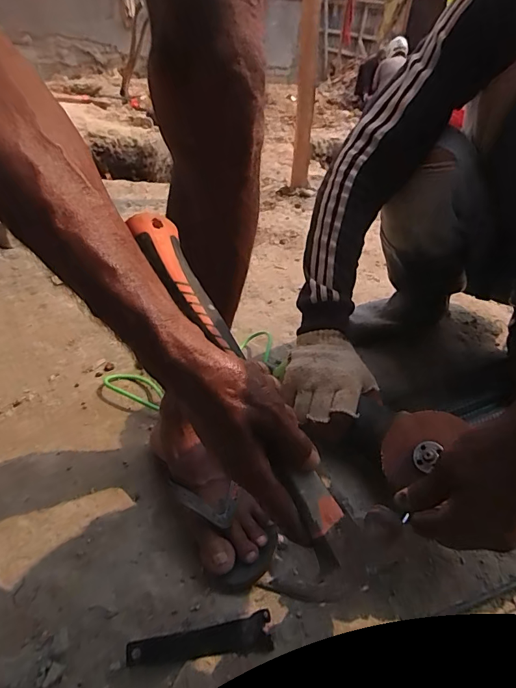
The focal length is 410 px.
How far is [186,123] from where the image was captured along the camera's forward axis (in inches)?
14.72

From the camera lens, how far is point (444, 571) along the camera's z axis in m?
0.479

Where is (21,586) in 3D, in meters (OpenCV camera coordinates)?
(-0.242, 0.248, 0.422)

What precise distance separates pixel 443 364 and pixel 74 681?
747 millimetres

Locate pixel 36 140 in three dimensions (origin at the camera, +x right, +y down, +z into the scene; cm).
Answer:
(-13.5, -12.4, 25.0)

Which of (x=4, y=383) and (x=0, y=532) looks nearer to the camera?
(x=0, y=532)

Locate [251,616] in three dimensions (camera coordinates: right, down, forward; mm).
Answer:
(-7, 268, 405)

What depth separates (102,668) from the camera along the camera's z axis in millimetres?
369

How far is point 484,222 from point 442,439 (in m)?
0.408

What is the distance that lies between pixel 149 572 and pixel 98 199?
1.249 ft

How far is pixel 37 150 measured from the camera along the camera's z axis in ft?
0.816

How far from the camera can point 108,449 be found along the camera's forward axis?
0.592m

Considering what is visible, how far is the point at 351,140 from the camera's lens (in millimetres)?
531

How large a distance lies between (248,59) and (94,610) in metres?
0.513

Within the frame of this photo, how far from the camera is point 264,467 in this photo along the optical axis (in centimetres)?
28.3

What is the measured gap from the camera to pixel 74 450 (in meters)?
0.583

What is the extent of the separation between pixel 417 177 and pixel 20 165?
472mm

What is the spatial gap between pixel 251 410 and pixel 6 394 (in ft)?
2.034

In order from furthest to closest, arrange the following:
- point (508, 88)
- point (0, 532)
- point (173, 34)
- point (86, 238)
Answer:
point (508, 88) > point (0, 532) > point (173, 34) > point (86, 238)

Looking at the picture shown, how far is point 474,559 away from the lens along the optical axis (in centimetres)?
50.5

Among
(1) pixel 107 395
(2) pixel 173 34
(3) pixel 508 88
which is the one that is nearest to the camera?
(2) pixel 173 34

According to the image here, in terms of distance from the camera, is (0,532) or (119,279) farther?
(0,532)
